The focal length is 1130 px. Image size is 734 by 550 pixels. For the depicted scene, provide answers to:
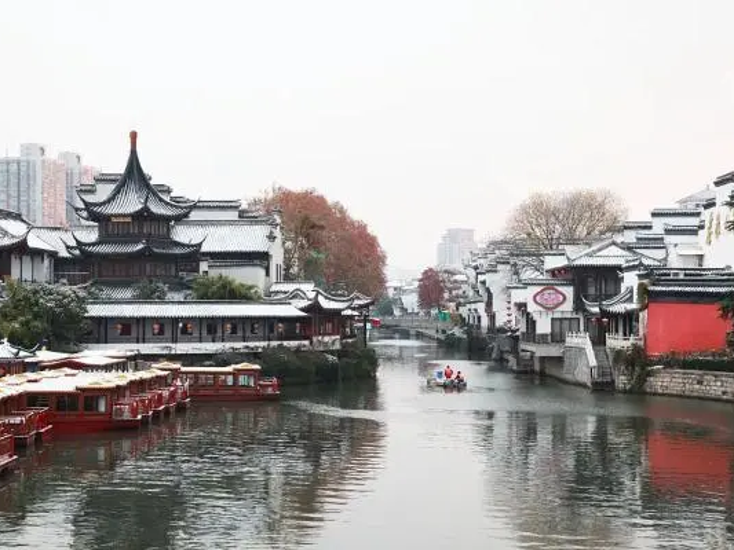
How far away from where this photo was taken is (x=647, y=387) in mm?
62426

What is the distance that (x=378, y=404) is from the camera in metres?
59.2

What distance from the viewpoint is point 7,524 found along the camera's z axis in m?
28.3

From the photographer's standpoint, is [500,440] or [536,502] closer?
[536,502]

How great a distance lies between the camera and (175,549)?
85.4 ft

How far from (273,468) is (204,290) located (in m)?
37.9

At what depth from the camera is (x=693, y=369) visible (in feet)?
196

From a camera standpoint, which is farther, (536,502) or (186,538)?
(536,502)

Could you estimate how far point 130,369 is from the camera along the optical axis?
63817 mm

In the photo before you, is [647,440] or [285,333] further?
[285,333]

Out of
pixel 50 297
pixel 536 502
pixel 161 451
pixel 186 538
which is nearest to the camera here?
pixel 186 538

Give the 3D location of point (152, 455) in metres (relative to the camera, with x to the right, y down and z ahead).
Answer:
(-7.63, 6.43, 40.03)

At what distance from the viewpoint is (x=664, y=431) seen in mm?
47397

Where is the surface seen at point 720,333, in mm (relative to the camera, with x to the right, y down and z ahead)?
(19214, 3178, 61491)

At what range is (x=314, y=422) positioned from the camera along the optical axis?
50.3 metres

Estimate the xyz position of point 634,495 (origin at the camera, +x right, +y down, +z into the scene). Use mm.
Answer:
(7836, 6484, 33198)

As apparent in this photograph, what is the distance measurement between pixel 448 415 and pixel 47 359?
64.1 ft

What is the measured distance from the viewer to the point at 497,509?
31.1 m

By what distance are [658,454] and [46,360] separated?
96.4 ft

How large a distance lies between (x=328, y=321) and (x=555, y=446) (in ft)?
111

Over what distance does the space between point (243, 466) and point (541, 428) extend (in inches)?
647

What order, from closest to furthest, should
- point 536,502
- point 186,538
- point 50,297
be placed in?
point 186,538, point 536,502, point 50,297

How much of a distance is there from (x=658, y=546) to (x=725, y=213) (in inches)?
1954
